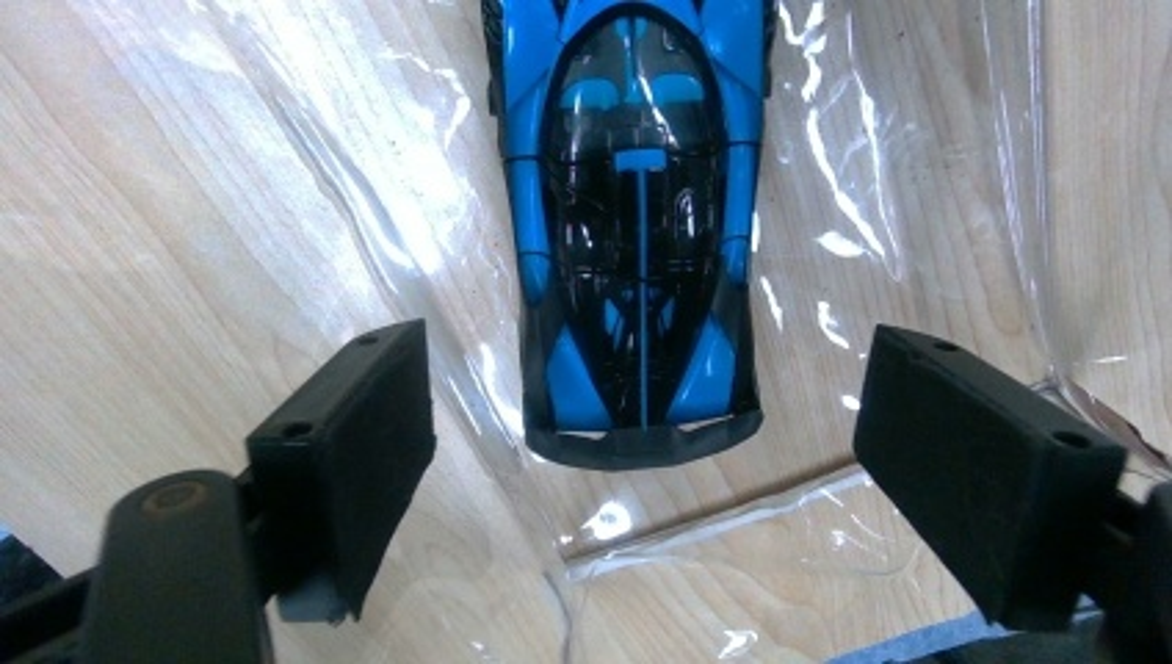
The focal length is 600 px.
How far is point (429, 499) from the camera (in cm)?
22.0
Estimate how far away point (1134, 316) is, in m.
0.209
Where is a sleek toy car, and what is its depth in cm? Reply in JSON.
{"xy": [628, 89], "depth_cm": 14.1}
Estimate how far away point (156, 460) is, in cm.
20.4
